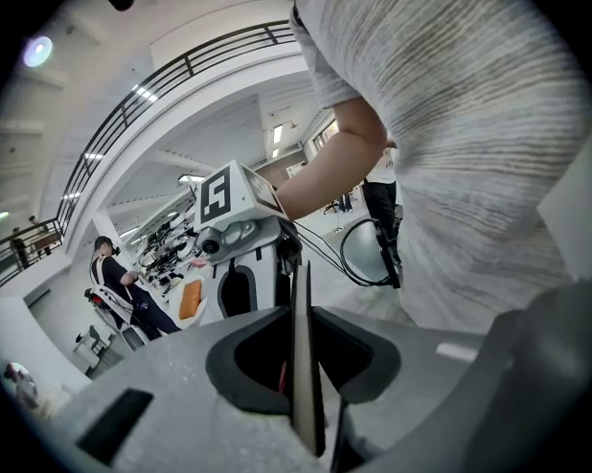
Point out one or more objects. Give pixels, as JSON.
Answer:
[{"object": "book", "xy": [302, 357]}]

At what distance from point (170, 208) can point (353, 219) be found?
345.9cm

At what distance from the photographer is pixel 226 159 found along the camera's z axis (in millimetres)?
4177

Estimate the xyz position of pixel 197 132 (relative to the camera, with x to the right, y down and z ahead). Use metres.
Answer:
(-1.864, -1.953, 2.066)

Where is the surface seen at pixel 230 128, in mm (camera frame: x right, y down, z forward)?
(-1453, -2360, 2577)

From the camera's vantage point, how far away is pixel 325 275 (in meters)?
0.497

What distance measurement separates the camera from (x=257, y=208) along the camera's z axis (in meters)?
0.119

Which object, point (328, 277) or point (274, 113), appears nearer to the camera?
point (328, 277)

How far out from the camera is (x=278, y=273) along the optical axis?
0.406ft

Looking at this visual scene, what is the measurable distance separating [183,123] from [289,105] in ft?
7.944

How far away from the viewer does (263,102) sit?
187.5cm

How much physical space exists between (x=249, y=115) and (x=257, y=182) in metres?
3.480

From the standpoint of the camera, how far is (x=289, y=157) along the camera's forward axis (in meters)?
5.573

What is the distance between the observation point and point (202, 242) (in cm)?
12.9

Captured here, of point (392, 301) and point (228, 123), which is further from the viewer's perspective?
point (228, 123)

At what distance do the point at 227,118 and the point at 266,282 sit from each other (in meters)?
3.331

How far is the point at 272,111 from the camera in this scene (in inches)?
100.74
